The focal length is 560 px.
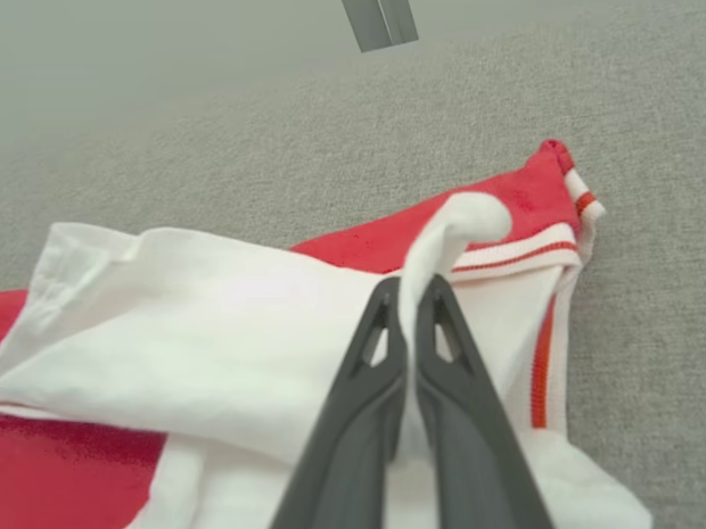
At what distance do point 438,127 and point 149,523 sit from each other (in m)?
0.18

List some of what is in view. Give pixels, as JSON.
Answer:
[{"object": "white sleeve cloth", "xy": [449, 231]}]

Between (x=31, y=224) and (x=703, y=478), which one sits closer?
(x=703, y=478)

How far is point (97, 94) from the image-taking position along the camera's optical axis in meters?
0.81

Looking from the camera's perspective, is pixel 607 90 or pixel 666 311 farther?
pixel 607 90

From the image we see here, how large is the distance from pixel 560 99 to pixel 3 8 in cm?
78.4

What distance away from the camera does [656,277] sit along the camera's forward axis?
0.15 m

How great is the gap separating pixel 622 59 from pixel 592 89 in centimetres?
2.6

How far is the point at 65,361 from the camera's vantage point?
142 mm

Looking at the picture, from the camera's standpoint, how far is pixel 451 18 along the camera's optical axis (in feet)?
1.99

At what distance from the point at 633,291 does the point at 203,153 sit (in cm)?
23.4

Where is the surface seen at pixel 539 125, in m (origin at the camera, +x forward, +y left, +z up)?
(0.221, -0.076, 0.056)

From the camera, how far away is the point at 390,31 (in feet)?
2.10

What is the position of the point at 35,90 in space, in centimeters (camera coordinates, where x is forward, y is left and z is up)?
(82.6, 45.5, 25.2)

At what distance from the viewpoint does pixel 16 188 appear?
0.37 metres

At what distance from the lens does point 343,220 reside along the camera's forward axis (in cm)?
22.0

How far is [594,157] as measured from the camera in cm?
19.7
